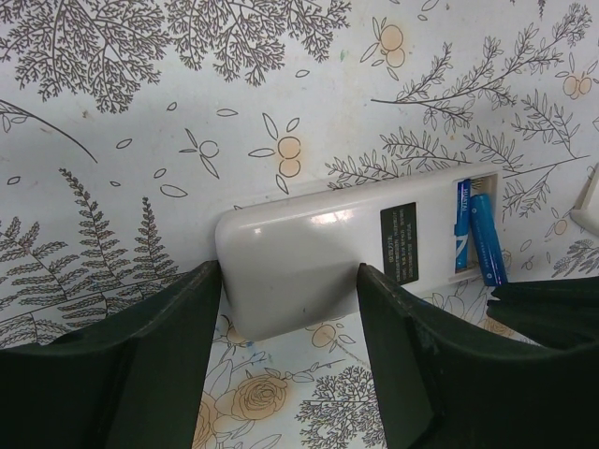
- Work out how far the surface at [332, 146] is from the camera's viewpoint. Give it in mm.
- about 152 mm
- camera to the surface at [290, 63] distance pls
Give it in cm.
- about 13.8 cm
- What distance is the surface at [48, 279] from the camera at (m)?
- about 0.133 m
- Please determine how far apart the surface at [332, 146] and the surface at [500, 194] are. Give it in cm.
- about 9.8 cm
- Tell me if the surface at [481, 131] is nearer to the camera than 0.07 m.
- no
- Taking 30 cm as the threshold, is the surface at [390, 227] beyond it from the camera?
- no
